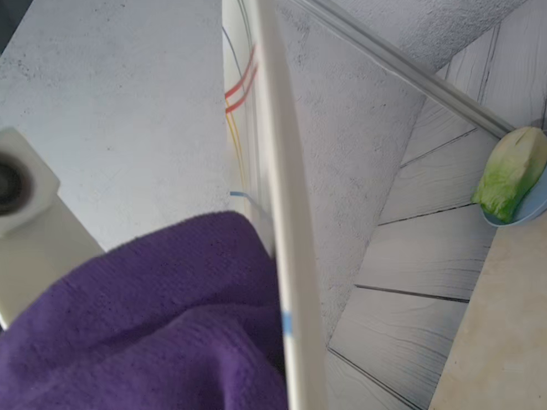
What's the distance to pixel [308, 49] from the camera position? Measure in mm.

About 717 mm from the camera.

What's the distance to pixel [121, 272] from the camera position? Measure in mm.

About 117 mm from the camera.

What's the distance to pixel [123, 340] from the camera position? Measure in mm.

About 113 mm from the camera.

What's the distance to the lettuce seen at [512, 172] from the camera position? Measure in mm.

About 653 mm from the camera.

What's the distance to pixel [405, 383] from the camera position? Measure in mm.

About 727 mm from the camera.

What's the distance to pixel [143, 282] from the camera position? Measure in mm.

About 116 mm from the camera.

